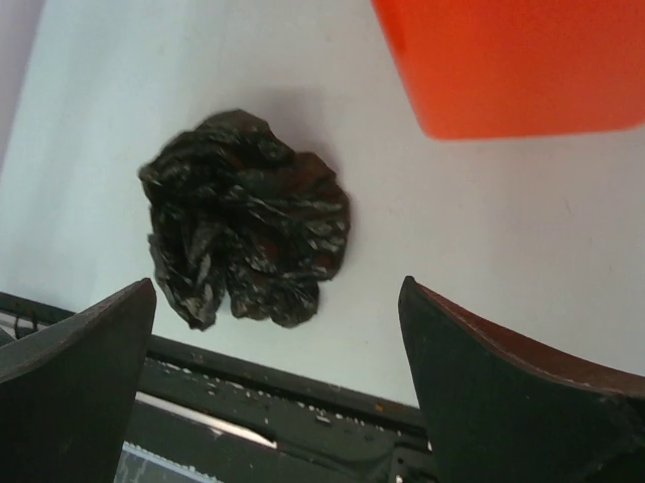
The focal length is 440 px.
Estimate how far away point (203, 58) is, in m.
0.652
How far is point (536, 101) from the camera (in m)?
0.381
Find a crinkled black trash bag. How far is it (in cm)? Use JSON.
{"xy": [250, 205], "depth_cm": 50.5}
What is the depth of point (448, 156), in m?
0.491
